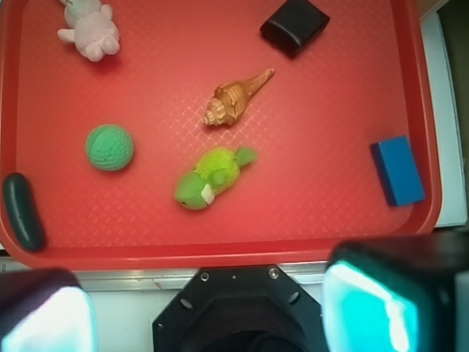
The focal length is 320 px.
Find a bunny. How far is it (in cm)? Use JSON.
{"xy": [93, 31], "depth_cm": 27.3}
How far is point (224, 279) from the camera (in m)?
0.268
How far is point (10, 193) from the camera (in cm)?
27.0
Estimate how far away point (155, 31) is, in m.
0.304
